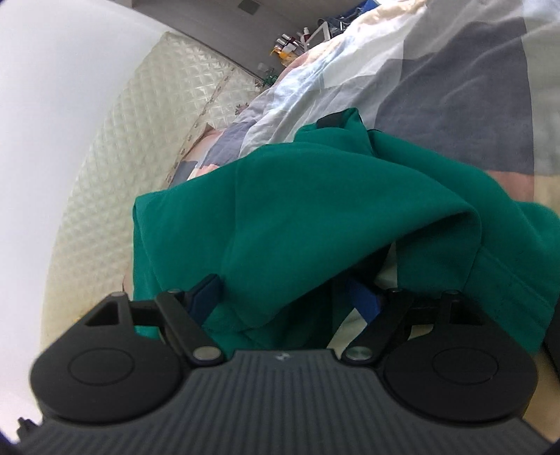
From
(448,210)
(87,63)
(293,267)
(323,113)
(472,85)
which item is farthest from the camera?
(87,63)

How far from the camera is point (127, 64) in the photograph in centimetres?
82.7

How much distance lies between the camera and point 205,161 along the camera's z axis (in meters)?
0.66

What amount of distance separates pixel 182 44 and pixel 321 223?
3.657 feet

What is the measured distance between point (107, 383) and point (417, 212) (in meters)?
0.11

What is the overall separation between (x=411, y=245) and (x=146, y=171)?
956 millimetres

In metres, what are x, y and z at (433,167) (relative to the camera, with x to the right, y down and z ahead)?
(0.081, -0.026, 0.123)

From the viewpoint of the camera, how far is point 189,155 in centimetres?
87.3

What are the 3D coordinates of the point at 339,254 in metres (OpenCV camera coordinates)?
(0.022, 0.015, 0.102)

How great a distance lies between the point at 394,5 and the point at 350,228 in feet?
1.56

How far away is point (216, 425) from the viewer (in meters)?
0.04

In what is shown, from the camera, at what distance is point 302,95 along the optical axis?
449 mm

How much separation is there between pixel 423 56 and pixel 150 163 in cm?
91.1

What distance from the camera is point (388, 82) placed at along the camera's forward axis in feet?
0.86

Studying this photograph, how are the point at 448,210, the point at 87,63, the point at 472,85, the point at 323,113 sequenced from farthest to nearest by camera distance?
the point at 87,63
the point at 323,113
the point at 472,85
the point at 448,210

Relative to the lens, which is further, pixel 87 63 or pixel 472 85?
pixel 87 63

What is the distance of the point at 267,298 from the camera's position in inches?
4.57

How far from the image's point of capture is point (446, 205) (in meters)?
0.09

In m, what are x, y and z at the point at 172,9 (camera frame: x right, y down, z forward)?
(-0.499, -0.924, 0.802)

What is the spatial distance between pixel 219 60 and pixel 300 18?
0.47 metres

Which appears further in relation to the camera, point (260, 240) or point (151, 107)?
point (151, 107)

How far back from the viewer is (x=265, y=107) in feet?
2.04

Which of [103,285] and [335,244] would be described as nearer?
[335,244]
